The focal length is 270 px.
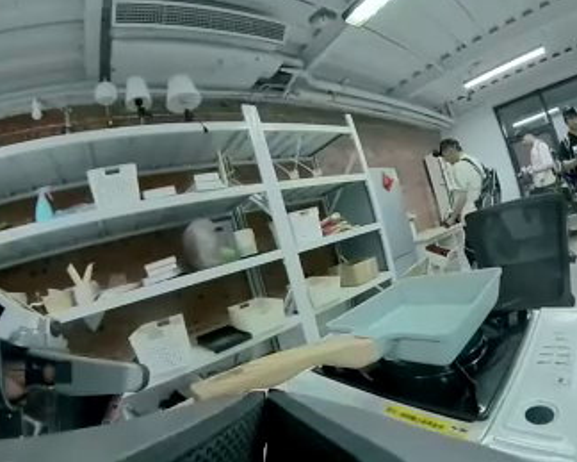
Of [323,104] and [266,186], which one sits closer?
[266,186]

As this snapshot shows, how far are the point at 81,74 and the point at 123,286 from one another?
187.4 centimetres

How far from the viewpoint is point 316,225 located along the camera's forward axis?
186.6 cm

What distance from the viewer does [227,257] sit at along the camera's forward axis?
1.472m

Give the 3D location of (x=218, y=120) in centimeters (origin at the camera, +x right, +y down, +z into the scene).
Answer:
(-63.3, -102.4, 235.1)

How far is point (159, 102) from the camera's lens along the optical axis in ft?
6.714

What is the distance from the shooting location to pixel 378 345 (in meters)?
0.238

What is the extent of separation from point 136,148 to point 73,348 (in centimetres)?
134.5

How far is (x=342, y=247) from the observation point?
8.676 ft

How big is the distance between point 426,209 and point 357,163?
247.9 centimetres

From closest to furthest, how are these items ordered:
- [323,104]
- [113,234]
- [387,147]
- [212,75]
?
1. [113,234]
2. [212,75]
3. [323,104]
4. [387,147]

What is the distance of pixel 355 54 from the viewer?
9.300 ft

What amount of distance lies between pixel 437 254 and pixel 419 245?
254 millimetres

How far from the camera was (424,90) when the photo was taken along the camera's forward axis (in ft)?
13.020

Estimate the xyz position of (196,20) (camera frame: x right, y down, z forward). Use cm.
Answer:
(-58.3, -142.1, 151.3)

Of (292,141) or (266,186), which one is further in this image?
(292,141)

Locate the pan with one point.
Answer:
(433, 314)

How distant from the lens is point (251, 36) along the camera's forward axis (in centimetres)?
177.9
